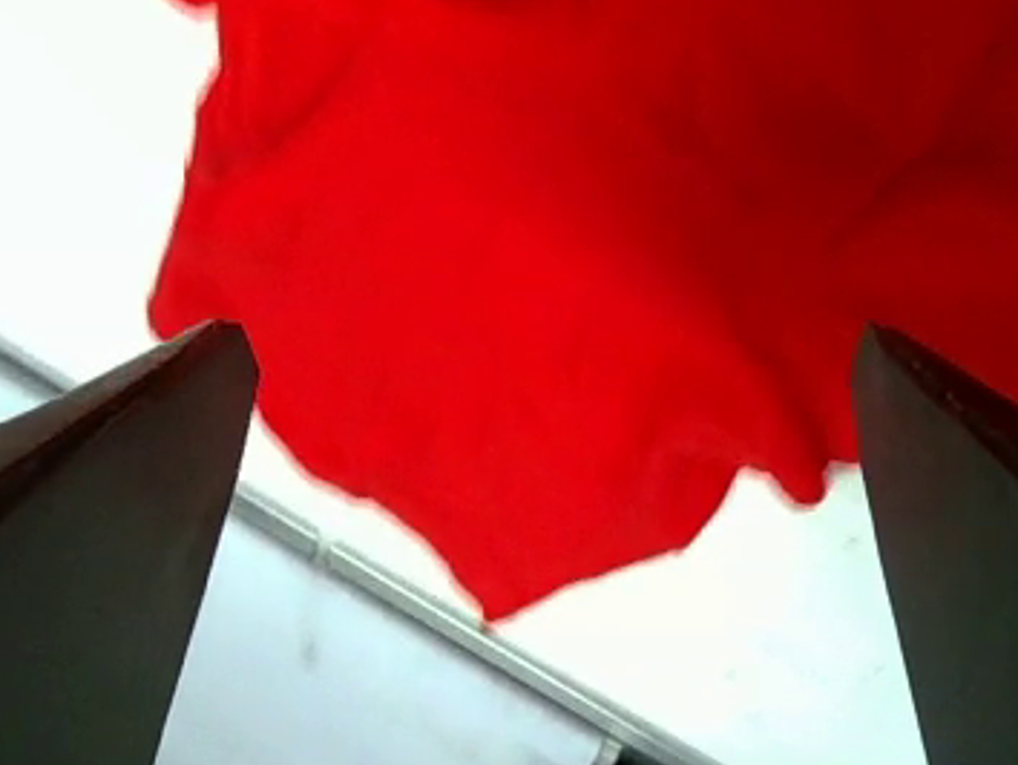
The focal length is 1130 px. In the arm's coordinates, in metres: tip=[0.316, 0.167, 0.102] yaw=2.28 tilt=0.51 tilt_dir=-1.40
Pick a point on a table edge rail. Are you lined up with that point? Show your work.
Table edge rail: at (539, 677)
Spot straight below the gripper: (770, 56)
Gap right in the picture ≈ -0.061 m
Gap up in the picture ≈ -0.263 m
Picture right, in the arm's axes = (cos(yaw), sin(yaw)) = (cos(2.28), sin(2.28)) = (-0.651, 0.759)
Picture up, in the arm's axes = (-sin(yaw), cos(yaw)) = (-0.759, -0.651)
Move = gap right · picture right + gap up · picture up = -0.061 · (-0.651, 0.759) + (-0.263) · (-0.759, -0.651) = (0.239, 0.125) m
New position = tip + move = (0.316, 0.167) + (0.239, 0.125) = (0.555, 0.292) m
Distance to move = √(0.239² + 0.125²) = 0.270 m
Lined up (within 0.02 m)? 0.270 ≥ 0.02, so no
